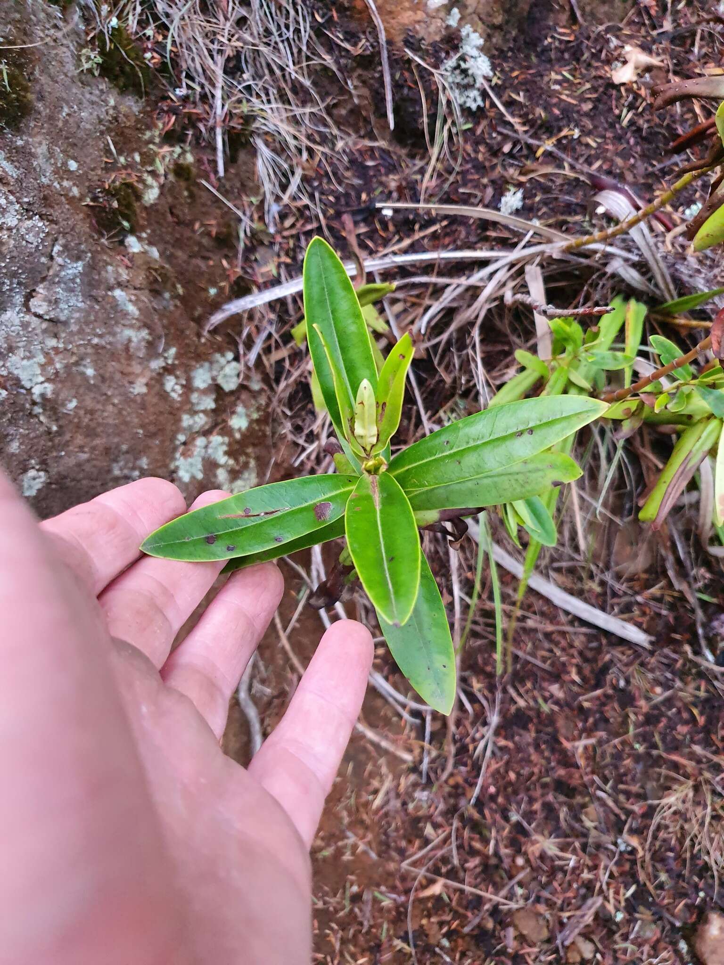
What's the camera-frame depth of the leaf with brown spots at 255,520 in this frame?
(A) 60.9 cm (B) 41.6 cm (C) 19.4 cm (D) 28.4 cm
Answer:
C
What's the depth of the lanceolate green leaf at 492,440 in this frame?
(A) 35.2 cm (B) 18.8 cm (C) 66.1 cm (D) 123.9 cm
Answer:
B
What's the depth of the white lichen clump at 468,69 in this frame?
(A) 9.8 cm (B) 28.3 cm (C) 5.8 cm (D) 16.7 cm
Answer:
B
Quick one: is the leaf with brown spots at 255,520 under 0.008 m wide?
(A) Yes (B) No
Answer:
B
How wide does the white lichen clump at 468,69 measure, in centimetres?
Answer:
2.1 cm
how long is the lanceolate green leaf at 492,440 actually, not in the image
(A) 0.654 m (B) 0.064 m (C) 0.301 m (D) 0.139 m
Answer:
B
